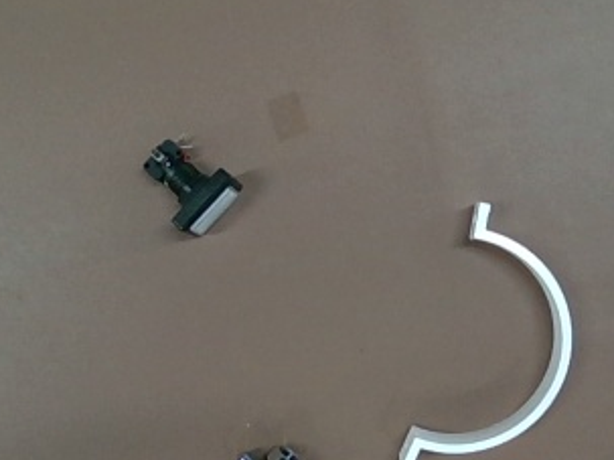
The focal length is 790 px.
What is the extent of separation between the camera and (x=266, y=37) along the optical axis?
0.569 metres

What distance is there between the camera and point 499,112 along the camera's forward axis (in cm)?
55.9

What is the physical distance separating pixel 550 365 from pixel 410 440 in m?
0.113

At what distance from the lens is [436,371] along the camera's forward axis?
0.557m

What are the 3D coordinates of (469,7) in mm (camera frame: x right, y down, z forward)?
(112, -151, 562)

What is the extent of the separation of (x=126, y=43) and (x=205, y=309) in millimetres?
193

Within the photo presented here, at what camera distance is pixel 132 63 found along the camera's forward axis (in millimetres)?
574

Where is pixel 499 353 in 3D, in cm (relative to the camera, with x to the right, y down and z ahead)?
(13.9, 8.9, 55.5)

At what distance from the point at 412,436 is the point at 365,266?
127mm

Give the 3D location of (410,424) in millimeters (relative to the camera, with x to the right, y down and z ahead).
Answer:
(75, 142, 557)

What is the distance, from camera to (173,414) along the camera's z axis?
0.567 metres

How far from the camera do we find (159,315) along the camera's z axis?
22.42 inches

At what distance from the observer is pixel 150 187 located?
22.52 inches

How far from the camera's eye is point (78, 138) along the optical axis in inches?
22.65

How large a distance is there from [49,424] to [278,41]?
1.057 feet

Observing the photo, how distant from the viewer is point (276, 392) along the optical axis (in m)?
0.563

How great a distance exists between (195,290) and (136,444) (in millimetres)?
123

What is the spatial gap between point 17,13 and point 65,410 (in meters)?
0.284
